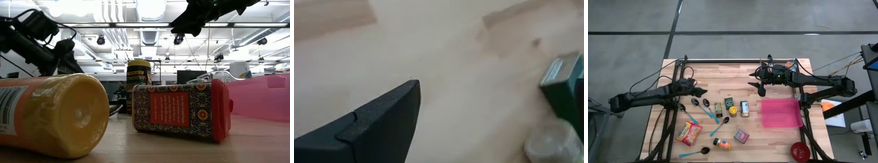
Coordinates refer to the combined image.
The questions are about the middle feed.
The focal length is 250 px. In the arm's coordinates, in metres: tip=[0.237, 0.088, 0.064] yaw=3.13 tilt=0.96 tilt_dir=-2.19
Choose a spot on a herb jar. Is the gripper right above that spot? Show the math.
Herb jar: at (565, 151)
Where the gripper would land: (416, 109)
Error right in the image ≈ 0.106 m
Error up in the image ≈ -0.027 m
Image right, in the arm's axes = (cos(yaw), sin(yaw)) = (cos(3.13), sin(3.13)) = (-1.000, 0.012)
Image up, in the arm's axes = (-sin(yaw), cos(yaw)) = (-0.012, -1.000)
Move = error right × image right + error up × image up = 0.106 × (-1.000, 0.012) + (-0.027) × (-0.012, -1.000) = (-0.106, 0.028) m
Goal = tip + move = (0.237, 0.088) + (-0.106, 0.028) = (0.131, 0.116) m
Distance to move = √((-0.106)² + 0.028²) = 0.110 m
Lined up (within 0.02 m)? 0.110 ≥ 0.02, so no
